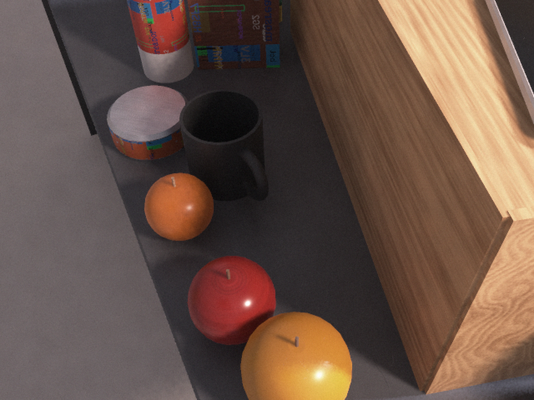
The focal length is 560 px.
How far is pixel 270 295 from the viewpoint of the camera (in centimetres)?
41.7

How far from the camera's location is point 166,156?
22.44 inches

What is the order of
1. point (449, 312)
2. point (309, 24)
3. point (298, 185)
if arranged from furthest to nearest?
point (309, 24) → point (298, 185) → point (449, 312)

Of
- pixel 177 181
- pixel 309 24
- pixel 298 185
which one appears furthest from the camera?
pixel 309 24

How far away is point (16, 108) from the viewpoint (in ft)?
5.785

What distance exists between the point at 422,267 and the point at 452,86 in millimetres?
121

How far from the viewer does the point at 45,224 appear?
4.793 feet

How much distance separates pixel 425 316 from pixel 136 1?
423mm

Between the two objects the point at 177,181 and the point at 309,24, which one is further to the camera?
the point at 309,24

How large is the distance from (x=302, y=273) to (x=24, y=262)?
3.625 ft

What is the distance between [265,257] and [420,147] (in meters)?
0.198

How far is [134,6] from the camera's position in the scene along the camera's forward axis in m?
0.585

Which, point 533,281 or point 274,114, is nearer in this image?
point 533,281

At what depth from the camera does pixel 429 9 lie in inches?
14.37

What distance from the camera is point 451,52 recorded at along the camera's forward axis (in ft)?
1.097

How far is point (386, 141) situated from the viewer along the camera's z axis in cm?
40.1

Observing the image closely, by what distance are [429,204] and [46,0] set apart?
1.274 m

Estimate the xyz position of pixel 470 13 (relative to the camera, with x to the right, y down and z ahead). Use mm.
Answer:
(131, -120, 361)

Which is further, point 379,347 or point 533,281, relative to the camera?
point 379,347

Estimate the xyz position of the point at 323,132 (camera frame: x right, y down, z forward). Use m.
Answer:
(0.060, -0.072, 0.594)

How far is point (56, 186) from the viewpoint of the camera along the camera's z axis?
1547 millimetres

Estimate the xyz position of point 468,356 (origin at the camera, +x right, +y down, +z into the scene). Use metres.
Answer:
(0.132, 0.103, 0.368)

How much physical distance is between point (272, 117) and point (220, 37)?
0.373 feet
